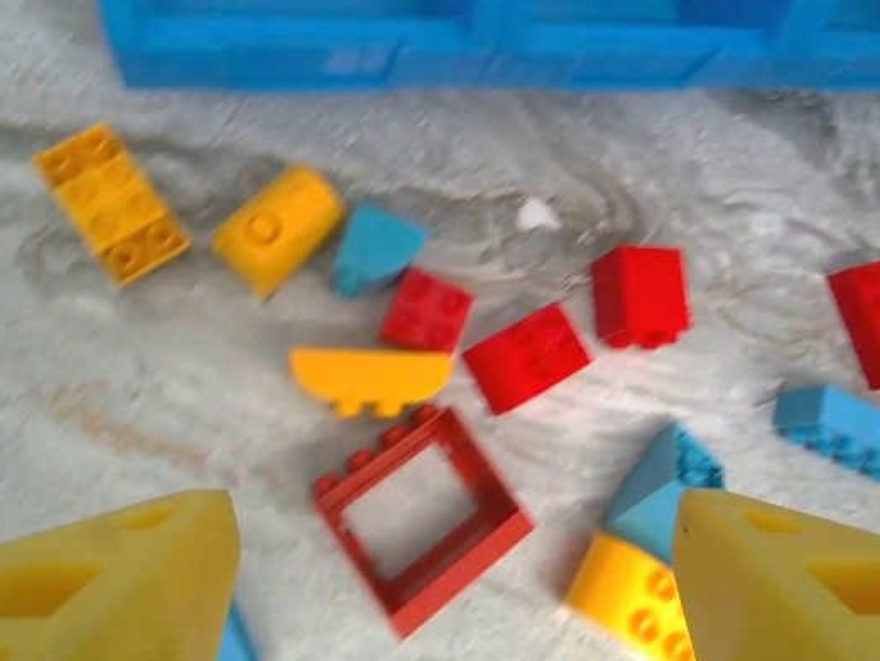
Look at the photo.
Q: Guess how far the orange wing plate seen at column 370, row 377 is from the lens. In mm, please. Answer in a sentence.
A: From where the picture was taken, the orange wing plate seen at column 370, row 377 is about 253 mm away.
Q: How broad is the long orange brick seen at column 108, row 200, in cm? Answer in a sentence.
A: The long orange brick seen at column 108, row 200 is roughly 3.2 cm across.
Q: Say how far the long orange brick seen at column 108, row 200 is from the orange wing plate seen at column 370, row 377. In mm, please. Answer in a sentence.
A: Going straight from the long orange brick seen at column 108, row 200 to the orange wing plate seen at column 370, row 377 covers 125 mm.
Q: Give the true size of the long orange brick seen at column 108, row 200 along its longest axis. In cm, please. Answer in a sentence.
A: The maximum extent of the long orange brick seen at column 108, row 200 is roughly 6.2 cm.
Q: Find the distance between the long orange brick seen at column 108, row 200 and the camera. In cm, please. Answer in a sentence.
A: From the viewpoint of this photo, the long orange brick seen at column 108, row 200 is 26.0 cm away.
